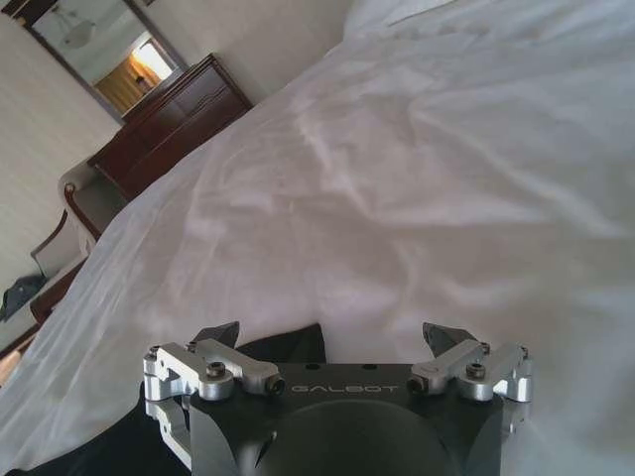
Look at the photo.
Determine the distance from the spot at (79, 83) to the spot at (162, 262). (Unit: millimetres) Tell me briefly.
Answer: 2939 mm or so.
Which one is farther, camera-wise: the spot at (188, 22) or the spot at (162, 262)? Answer in a sentence.
Answer: The spot at (188, 22), it's more distant.
How far is the spot at (79, 83) from where the picture was taken, in millimetres? Answer in a sentence.
Answer: It's about 2852 mm away.
How far away from the viewer does the spot at (505, 93) sit, in millimetres? Answer in a sentence.
Answer: It's 346 mm away.
What's the depth to the spot at (294, 196), in millimetres? Tell me briefly.
Answer: Estimated at 483 mm.
How far is the spot at (81, 110) from where the picture was taken, in millimetres? Tell me briefly.
Answer: About 2968 mm from the camera.
How far is the spot at (364, 224) to the spot at (505, 93), in millimetres? Tell me briefly.
Answer: roughly 172 mm
Find the distance between the spot at (364, 224) and the camera. (Unit: millimetres) Answer in a sentence.
Answer: I'd estimate 349 mm.
